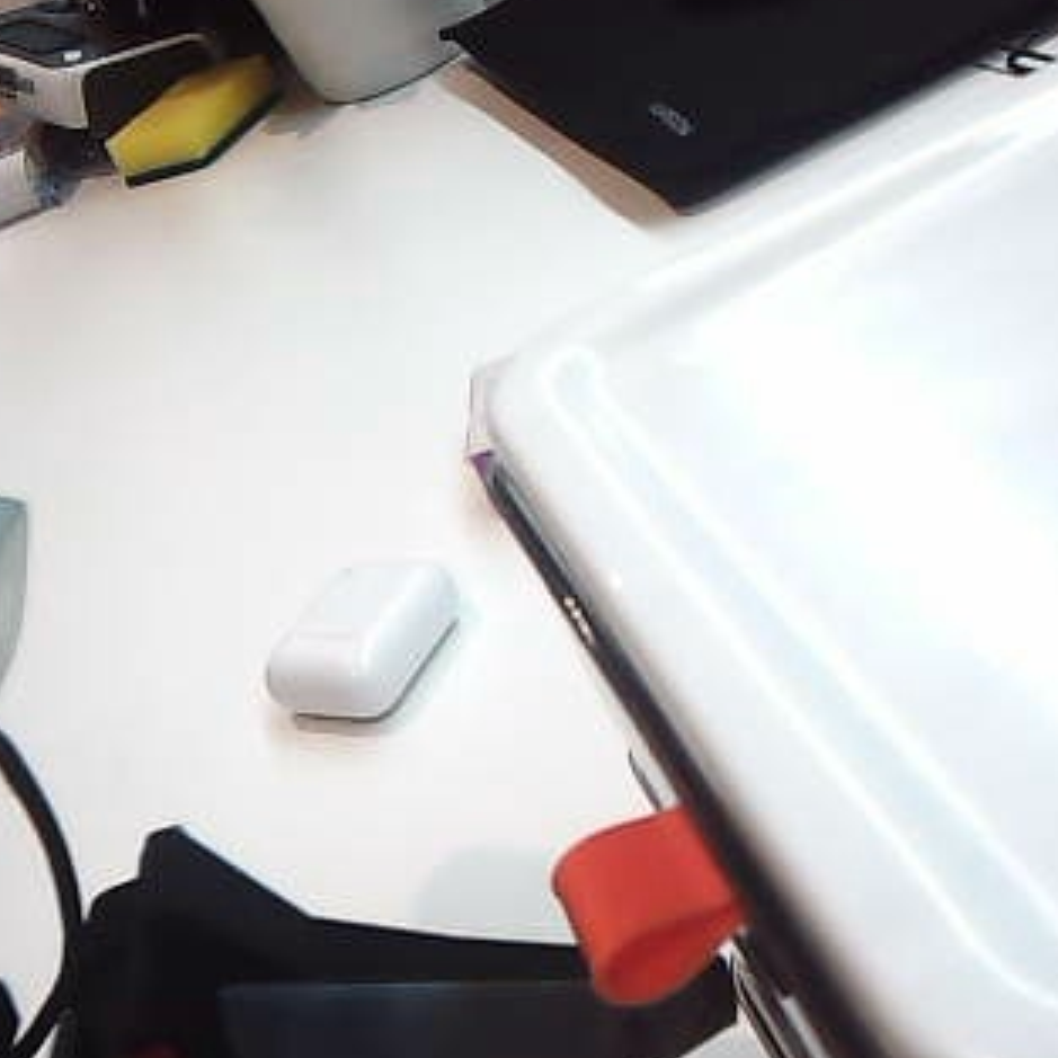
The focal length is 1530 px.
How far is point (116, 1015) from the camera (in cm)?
20.7
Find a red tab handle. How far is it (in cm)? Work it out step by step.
Pixel: (647, 897)
Edge pixels: (608, 830), (684, 981)
Span in pixels = √((684 - 608)² + (981 - 830)²) = 169 px
True span ≈ 1.6 cm
Distance from the camera = focal length · true span / span in pixels = 1530 · 1.6 / 169 = 14.5 cm
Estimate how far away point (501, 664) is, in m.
0.423
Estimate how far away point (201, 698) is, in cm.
47.2
